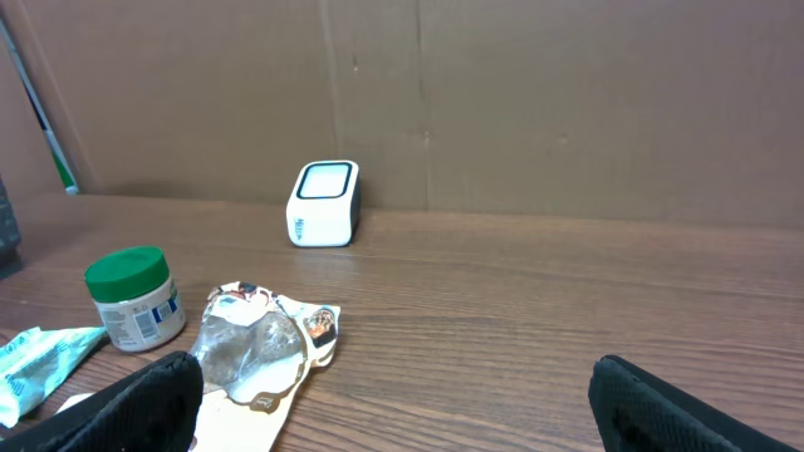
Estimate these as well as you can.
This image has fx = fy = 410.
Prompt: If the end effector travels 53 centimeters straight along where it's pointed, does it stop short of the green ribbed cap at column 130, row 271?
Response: no

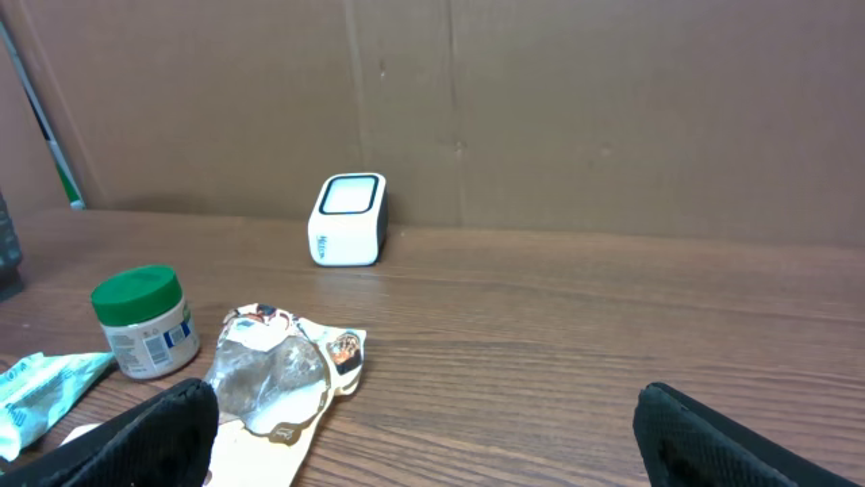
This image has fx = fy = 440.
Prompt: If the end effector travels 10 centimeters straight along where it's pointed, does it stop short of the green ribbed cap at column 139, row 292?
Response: yes

